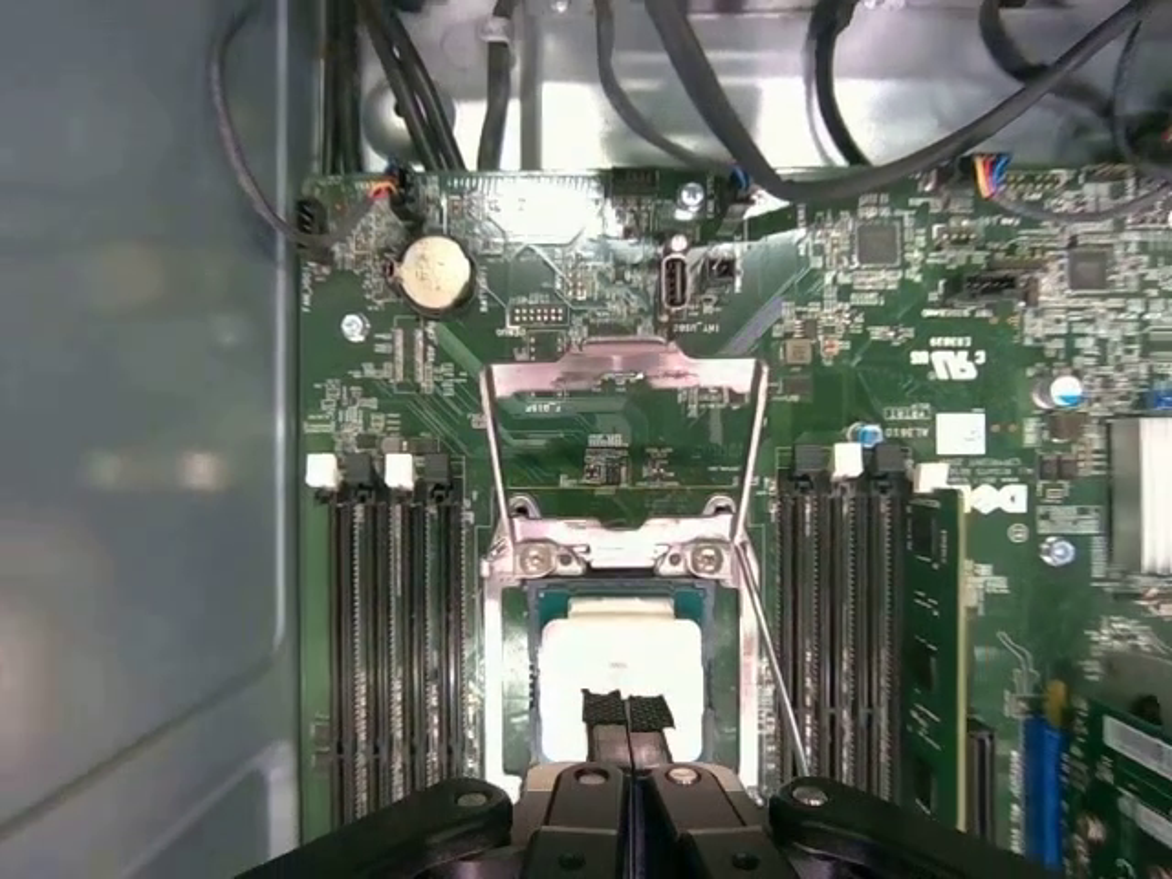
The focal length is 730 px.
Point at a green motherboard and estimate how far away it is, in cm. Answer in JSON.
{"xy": [942, 352], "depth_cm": 20.1}
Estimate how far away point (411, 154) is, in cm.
22.1
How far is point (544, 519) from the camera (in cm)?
20.3
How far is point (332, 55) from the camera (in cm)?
22.0
